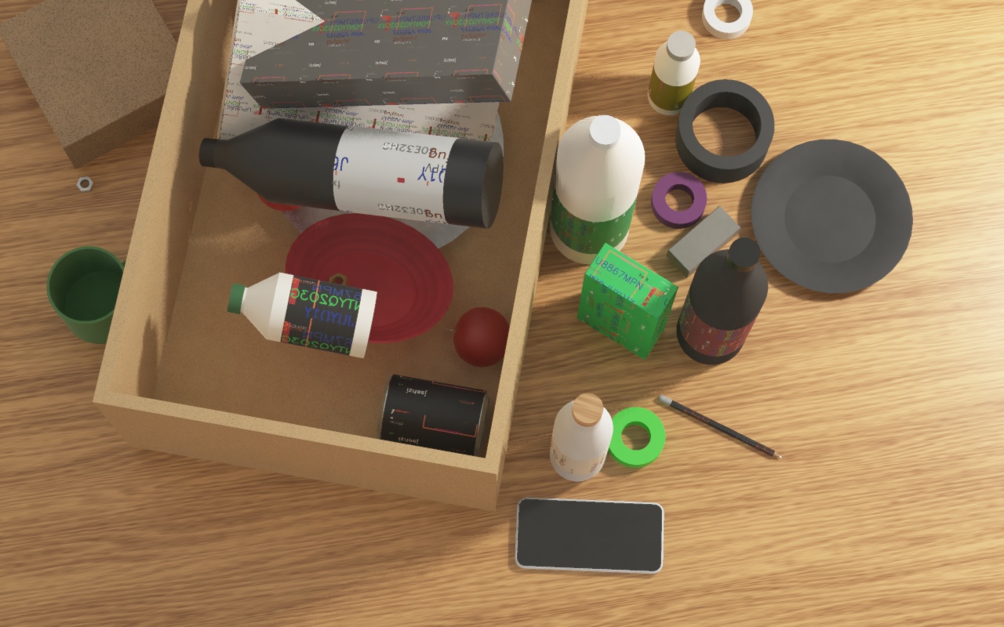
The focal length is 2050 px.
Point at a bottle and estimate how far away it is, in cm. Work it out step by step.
Pixel: (307, 313)
Opposite edges: (230, 297), (370, 325)
Size in the image = sqrt((370 - 230)**2 + (325 - 297)**2) = 143 px
Physical size ~ 14.5 cm
Depth = focal length * physical size / size in the image = 2050 * 14.5 / 143 = 207.9 cm
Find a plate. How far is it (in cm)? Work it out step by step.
Pixel: (831, 215)
Opposite edges: (751, 216), (912, 216)
Size in the image = 912 - 751 = 161 px
Physical size ~ 17.8 cm
Depth = focal length * physical size / size in the image = 2050 * 17.8 / 161 = 226.6 cm
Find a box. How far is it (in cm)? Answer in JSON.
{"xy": [625, 301], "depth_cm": 208.1}
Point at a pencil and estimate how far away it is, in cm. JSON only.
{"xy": [718, 425], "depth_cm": 221.3}
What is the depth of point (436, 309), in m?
2.185
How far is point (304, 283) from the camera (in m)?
2.073
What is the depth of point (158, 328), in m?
2.180
